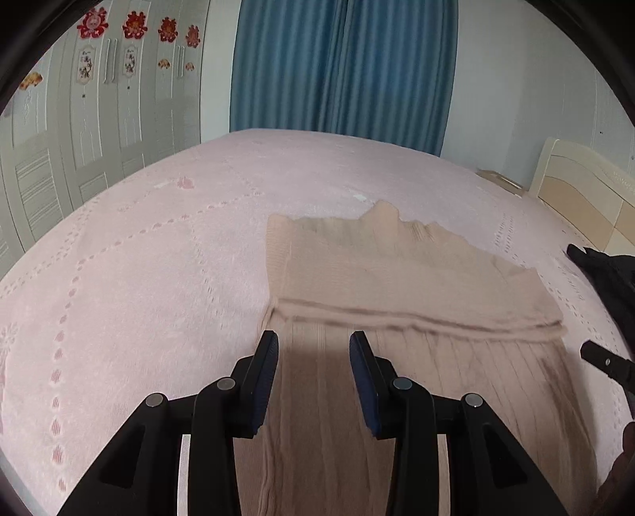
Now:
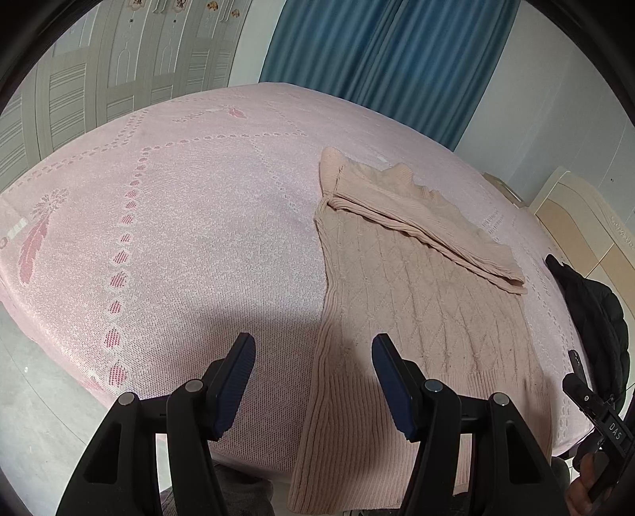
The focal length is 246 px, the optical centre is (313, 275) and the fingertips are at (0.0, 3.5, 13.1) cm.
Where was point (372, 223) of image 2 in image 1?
[340, 328]
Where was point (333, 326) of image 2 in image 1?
out of view
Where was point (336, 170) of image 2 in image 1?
[282, 253]
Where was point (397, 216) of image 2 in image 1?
[378, 306]
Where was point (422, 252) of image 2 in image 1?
[422, 350]
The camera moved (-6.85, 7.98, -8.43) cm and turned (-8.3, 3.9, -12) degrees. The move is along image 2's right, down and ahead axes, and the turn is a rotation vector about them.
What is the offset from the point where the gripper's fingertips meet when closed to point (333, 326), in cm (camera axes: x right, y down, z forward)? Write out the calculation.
In image 1: out of view, so can't triangulate
Depth by eye: about 17.3 cm
Right of the camera = (x - centre x) * depth / focal length = (333 - 313) * 17.3 / 246 = 1.4 cm
Down from the camera = (y - centre y) * depth / focal length = (326 - 275) * 17.3 / 246 = 3.6 cm
Offset = (right, down, depth) - fingertips = (1.4, 3.6, 17.3) - (0.0, 3.5, 13.1) = (1.4, 0.1, 4.2) cm
If I closed now, would that point be between the fingertips? no
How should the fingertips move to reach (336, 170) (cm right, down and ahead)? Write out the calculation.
In image 1: (282, 253)
Lens distortion: small
Without the rotation = (282, 253) rotated by (8.3, -3.9, 12) degrees = (273, 208)
Parallax in x = 273 - 336 = -63 px
Pixels from centre = 273 - 313 = -40 px
Depth = (focal length * move right - pixels from centre * move ahead) / parallax = (246 * (-6.85) - (-40) * (-8.43)) / (-63) = (-1685.1 - 337.2) / (-63) = -2022.3 / (-63) = 32.1 cm
Right of the camera: about 3.2 cm
Down from the camera: about -14.8 cm
Offset = (right, down, depth) - fingertips = (3.2, -14.8, 32.1) - (0.0, 3.5, 13.1) = (3.2, -18.3, 19.0) cm
If I closed now, would that point be between the fingertips? no
